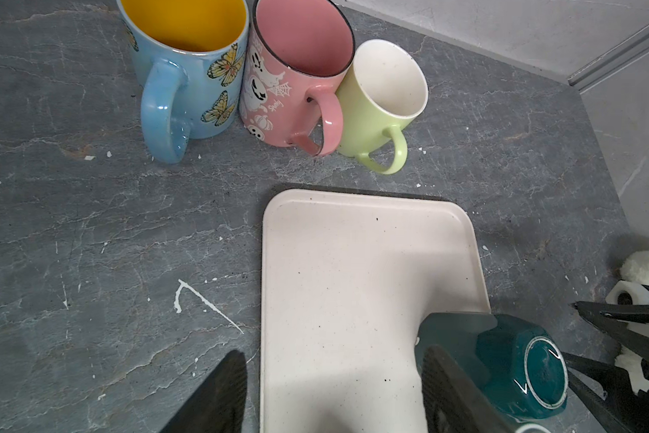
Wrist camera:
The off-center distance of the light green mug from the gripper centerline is five centimetres to the right.
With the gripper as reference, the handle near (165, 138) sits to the left.
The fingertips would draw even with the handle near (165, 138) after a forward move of fifteen centimetres.
